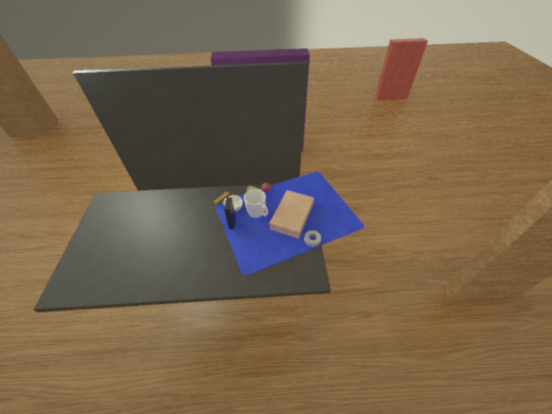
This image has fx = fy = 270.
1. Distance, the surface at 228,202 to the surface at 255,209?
12 cm.
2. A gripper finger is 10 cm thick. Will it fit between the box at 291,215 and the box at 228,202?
Yes.
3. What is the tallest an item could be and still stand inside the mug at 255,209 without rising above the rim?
9 cm.
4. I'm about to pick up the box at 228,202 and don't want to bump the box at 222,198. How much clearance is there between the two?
9 cm.
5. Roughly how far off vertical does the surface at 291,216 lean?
90 degrees.
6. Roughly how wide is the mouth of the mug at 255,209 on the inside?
8 cm.
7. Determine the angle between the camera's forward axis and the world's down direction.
42 degrees.
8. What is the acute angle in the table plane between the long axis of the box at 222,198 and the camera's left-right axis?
51 degrees.
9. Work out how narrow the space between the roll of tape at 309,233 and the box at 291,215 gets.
2 cm.
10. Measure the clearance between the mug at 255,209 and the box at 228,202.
5 cm.
